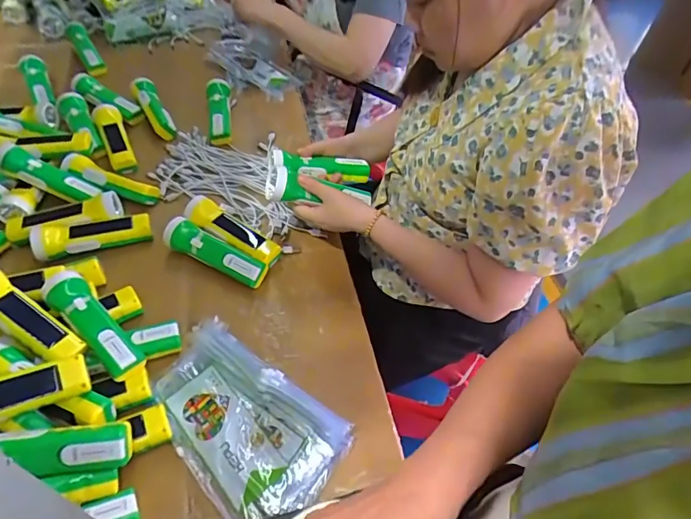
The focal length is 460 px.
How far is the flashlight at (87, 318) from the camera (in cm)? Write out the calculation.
Endpoints: (51, 276), (134, 368)
Physical size ≈ 16.1 cm
Size in the image = √((134 - 51)² + (368 - 276)²) = 124 px
Distance from the camera = focal length × physical size / size in the image = 460 × 16.1 / 124 = 59.7 cm
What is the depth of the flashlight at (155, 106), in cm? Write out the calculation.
Endpoints: (136, 78), (172, 140)
Physical size ≈ 14.5 cm
Size in the image = √((172 - 136)² + (140 - 78)²) = 72 px
Distance from the camera = focal length × physical size / size in the image = 460 × 14.5 / 72 = 92.6 cm
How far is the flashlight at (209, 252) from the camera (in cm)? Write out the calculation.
Endpoints: (165, 226), (261, 283)
Physical size ≈ 17.4 cm
Size in the image = √((261 - 165)² + (283 - 226)²) = 112 px
Distance from the camera = focal length × physical size / size in the image = 460 × 17.4 / 112 = 71.5 cm
